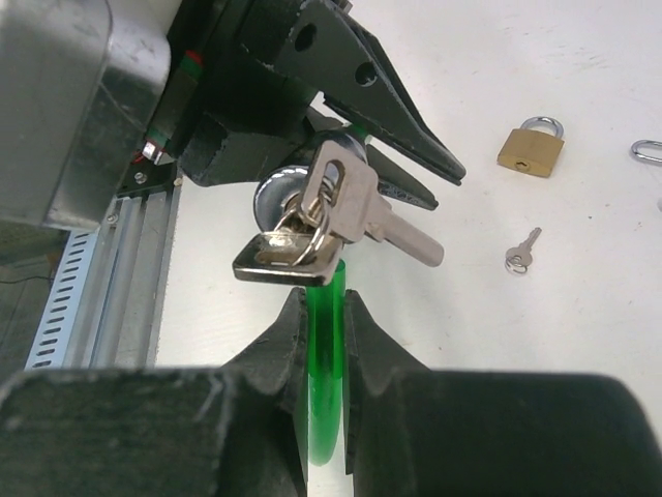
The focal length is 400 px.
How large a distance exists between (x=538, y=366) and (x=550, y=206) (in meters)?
0.145

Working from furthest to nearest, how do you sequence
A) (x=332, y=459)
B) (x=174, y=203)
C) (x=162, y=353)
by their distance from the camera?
(x=174, y=203)
(x=162, y=353)
(x=332, y=459)

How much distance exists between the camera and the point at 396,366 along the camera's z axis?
0.263 feet

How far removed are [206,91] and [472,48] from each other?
1.573ft

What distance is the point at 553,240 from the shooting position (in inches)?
12.93

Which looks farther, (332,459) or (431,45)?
(431,45)

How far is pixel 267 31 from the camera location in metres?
0.101

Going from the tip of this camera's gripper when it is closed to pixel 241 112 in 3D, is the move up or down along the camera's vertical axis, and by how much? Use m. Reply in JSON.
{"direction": "up", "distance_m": 0.060}

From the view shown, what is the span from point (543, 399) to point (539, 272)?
1.042ft

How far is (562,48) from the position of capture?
46.2 centimetres

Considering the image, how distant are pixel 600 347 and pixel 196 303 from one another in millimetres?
318

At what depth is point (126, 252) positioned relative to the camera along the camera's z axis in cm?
41.0

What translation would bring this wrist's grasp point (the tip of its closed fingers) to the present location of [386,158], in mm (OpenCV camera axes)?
(26, -60, 36)

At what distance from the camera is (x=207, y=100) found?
113 millimetres

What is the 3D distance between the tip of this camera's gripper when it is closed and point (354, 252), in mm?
209

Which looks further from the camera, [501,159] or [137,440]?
[501,159]

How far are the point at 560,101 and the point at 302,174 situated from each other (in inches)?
16.55

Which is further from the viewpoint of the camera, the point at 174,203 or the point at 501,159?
the point at 174,203

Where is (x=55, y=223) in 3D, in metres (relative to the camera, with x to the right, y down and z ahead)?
(-0.050, -0.005, 0.072)

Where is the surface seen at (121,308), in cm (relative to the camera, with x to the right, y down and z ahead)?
(-19.7, 5.3, 37.3)

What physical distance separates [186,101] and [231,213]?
304 mm

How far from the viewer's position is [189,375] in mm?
35

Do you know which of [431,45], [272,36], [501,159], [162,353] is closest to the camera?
[272,36]

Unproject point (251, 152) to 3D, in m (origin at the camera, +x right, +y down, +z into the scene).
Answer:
(-0.025, -0.031, 0.126)

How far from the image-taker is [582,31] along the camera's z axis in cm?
47.2

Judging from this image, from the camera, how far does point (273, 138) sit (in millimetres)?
128

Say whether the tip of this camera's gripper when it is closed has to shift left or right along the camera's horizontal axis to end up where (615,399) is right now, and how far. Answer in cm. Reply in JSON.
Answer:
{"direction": "right", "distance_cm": 2.5}
